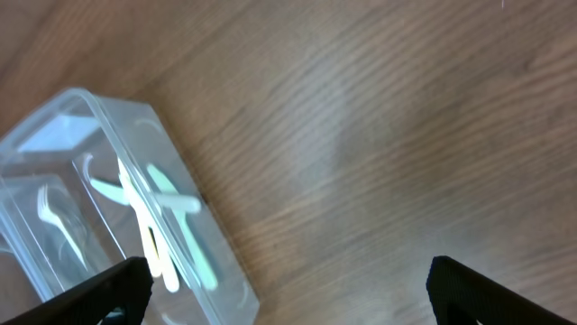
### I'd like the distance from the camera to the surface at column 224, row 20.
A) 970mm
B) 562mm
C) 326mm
C) 326mm

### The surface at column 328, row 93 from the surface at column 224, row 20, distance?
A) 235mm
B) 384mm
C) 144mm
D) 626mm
C) 144mm

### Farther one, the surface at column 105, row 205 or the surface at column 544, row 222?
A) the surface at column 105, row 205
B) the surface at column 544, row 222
A) the surface at column 105, row 205

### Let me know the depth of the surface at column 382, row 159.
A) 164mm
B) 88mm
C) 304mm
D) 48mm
C) 304mm

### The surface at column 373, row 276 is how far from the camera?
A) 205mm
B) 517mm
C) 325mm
C) 325mm

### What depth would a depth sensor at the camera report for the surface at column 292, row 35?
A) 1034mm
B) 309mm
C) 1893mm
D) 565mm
B) 309mm

